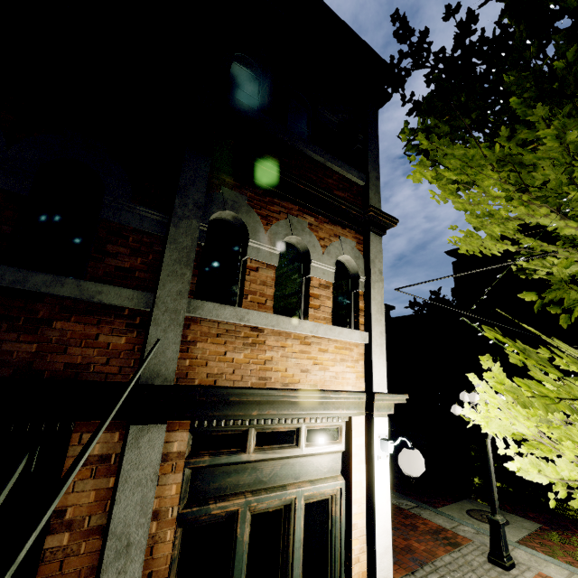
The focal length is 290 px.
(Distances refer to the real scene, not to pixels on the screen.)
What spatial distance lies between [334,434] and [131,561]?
2529 millimetres

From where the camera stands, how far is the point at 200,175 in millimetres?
3234

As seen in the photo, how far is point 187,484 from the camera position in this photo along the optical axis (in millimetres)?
2848

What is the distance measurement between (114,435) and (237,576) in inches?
75.2

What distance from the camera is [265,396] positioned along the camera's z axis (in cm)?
311

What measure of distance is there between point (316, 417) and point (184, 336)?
1.99 meters

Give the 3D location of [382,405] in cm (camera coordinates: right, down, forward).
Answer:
(130, 163, 403)

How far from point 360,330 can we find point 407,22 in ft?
12.9

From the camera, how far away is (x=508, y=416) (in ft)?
9.93

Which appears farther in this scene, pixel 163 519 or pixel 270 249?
pixel 270 249

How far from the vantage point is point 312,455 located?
3.72m

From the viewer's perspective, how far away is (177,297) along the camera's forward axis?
2.83 metres

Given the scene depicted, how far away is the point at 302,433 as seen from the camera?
143 inches

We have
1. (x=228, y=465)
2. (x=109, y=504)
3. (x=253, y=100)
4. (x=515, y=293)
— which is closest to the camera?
(x=109, y=504)

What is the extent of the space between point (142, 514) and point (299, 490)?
182 centimetres

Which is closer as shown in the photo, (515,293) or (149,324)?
(149,324)

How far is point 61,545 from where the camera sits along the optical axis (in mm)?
2217

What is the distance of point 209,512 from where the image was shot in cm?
286

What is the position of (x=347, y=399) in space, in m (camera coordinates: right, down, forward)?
(0.75, 1.43, 3.74)

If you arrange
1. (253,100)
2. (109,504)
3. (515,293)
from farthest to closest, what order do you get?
1. (515,293)
2. (253,100)
3. (109,504)

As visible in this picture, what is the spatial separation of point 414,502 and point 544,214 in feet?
32.2

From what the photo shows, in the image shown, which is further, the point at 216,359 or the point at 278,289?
the point at 278,289

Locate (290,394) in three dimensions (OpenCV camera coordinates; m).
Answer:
(0.02, 1.19, 3.26)
